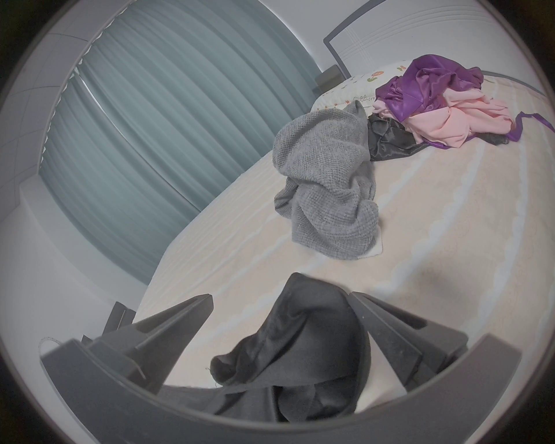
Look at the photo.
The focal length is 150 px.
How far do you reckon point 274,242 is from point 290,299?
1. 116 mm
2. 53 mm
1. 116 mm
In this image, is point 290,299 over 66 mm away from the camera?
1. No
2. Yes
2. Yes
does point 275,348 exceed 50 mm in distance from the camera
1. Yes
2. No
1. Yes
Who's closer to the camera, point 339,310 or point 257,301?
1. point 339,310
2. point 257,301
1. point 339,310
Estimate the distance between the camera and point 274,242.
1. 244 mm
2. 585 mm
3. 906 mm
4. 378 mm
1. 244 mm
Compare the depth of point 208,142 and point 177,286; which is closer to the camera?
1. point 208,142
2. point 177,286
2. point 177,286
Distance of point 177,286 relative to point 208,142?
1. 531 mm
2. 1141 mm
2. 1141 mm
What's the distance between point 275,348 and point 257,301?
1. 44 mm
2. 78 mm
3. 137 mm
2. 78 mm
